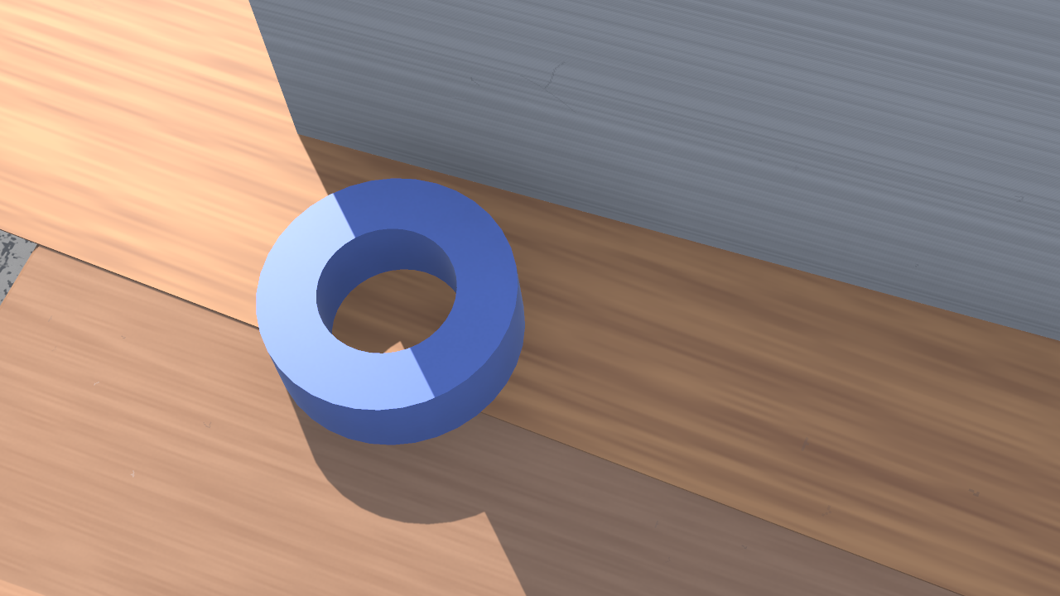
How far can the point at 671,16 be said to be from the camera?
1.047 feet

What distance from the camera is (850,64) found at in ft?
1.024

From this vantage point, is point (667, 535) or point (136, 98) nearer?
point (667, 535)

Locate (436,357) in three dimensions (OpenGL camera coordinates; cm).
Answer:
(-2.1, -1.3, -36.0)

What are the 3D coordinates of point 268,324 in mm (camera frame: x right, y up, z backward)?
(-58, -6, -368)

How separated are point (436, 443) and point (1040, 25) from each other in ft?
0.530

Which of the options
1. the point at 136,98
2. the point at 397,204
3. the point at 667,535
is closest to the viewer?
the point at 667,535

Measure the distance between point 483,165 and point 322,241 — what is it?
4.5 cm

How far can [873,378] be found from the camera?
0.370m

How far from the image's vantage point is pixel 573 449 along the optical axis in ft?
1.210

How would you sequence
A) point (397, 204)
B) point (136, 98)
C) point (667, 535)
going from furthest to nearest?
point (136, 98)
point (397, 204)
point (667, 535)

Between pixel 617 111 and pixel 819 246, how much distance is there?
58mm

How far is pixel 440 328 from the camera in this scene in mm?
364

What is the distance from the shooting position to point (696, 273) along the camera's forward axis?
0.387m

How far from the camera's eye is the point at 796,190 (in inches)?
14.03

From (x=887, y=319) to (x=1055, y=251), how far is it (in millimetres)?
47

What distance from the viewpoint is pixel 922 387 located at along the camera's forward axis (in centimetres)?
36.8

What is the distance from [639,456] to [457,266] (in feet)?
0.194

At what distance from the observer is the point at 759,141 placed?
345mm

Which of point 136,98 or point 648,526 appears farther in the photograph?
point 136,98

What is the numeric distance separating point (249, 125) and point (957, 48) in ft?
0.629

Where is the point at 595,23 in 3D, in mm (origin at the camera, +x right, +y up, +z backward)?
(13, 55, -330)

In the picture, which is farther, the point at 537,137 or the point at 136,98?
the point at 136,98
